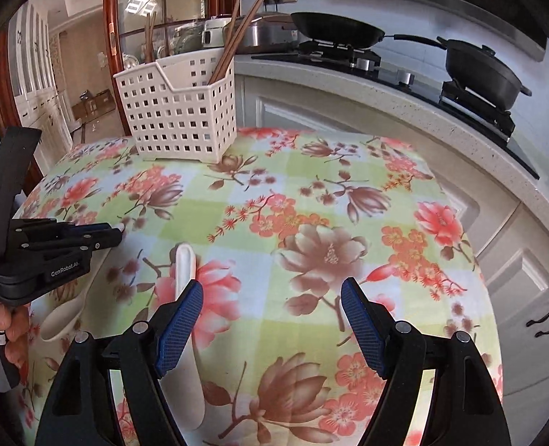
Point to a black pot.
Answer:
(481,73)

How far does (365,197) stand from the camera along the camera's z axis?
0.24m

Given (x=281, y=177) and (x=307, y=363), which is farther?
(x=281, y=177)

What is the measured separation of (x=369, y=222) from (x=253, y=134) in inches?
9.13

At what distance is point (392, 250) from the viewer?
0.625ft

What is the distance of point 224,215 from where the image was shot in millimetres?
217

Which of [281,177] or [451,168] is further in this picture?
[451,168]

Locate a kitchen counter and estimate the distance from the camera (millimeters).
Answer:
(398, 107), 292 millimeters

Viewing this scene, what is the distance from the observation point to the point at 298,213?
22.1cm

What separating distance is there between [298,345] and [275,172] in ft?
0.65

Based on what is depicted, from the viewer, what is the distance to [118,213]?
218 mm

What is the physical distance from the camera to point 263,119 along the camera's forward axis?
595 mm

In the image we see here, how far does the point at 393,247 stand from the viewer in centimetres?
19.3

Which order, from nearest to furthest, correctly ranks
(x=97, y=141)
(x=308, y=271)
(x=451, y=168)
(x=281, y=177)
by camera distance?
(x=308, y=271), (x=281, y=177), (x=451, y=168), (x=97, y=141)

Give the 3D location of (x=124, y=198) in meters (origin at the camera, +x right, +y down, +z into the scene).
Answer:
(-0.190, -0.032, 0.236)

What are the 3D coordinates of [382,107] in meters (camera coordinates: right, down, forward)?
(0.185, -0.199, 0.314)

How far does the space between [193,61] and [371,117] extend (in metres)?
0.32

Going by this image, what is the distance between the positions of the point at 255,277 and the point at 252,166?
0.16 m

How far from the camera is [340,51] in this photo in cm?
49.1
